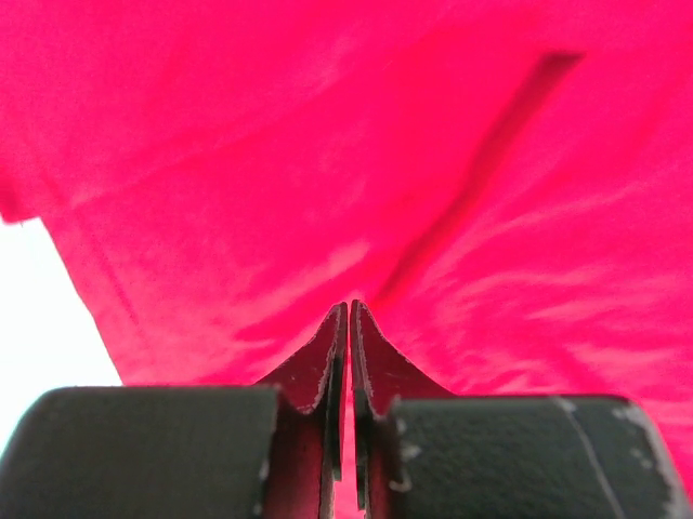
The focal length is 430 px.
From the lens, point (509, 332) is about 15cm away.
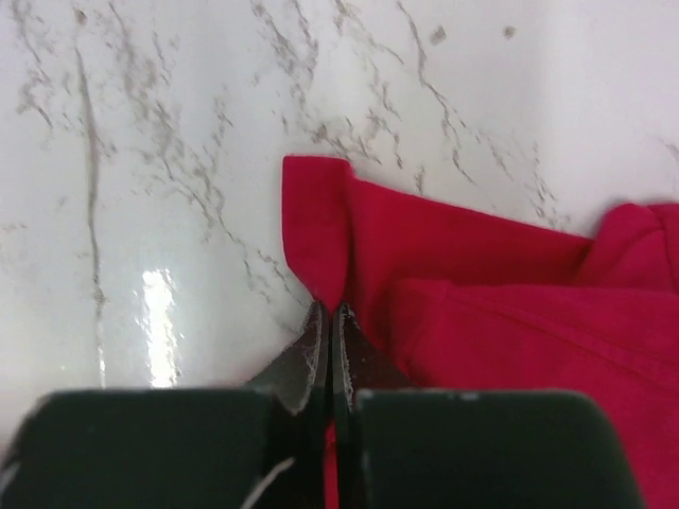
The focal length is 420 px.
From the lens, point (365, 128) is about 15cm away.
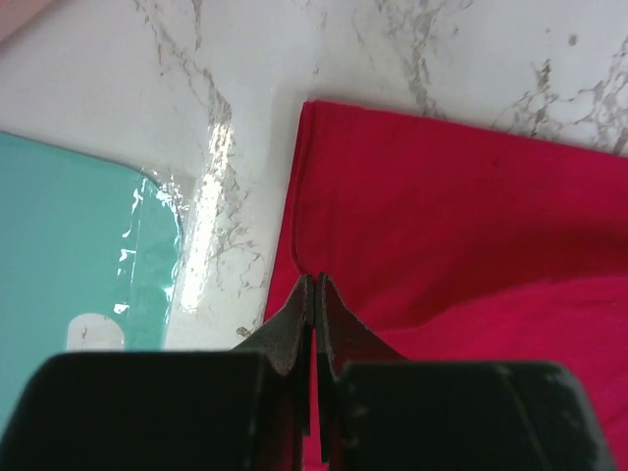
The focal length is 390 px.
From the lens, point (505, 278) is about 21cm away.
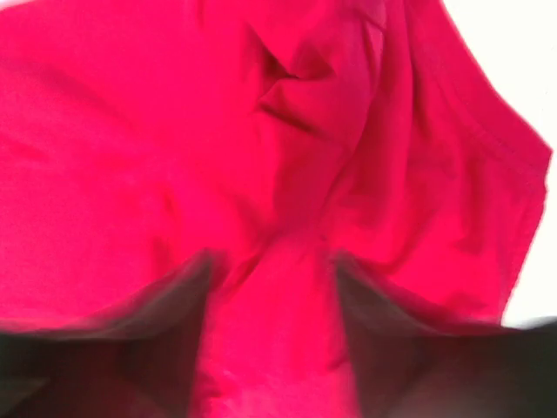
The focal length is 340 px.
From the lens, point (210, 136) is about 21cm away.
